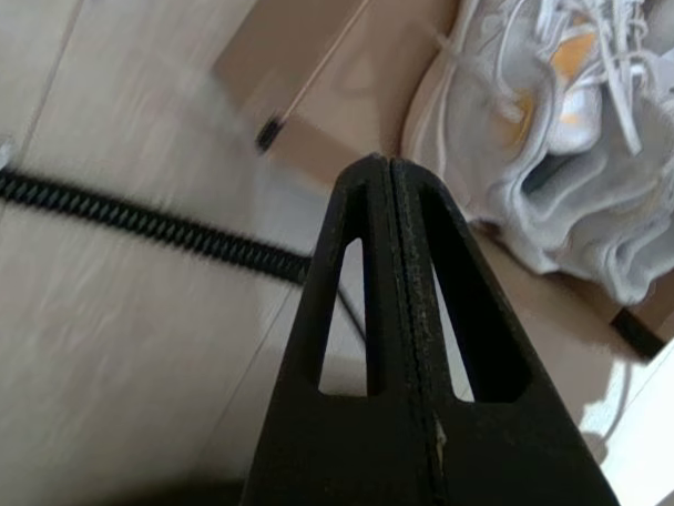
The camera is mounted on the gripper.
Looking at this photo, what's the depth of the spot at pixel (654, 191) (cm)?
39.0 centimetres
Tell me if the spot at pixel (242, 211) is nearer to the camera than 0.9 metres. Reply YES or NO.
YES
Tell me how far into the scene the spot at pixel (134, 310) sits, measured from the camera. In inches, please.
19.9 inches
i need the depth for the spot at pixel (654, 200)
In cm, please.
38.9 centimetres
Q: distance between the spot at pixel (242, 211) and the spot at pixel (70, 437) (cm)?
22.4 centimetres
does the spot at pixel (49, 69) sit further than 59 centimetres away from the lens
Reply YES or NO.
NO
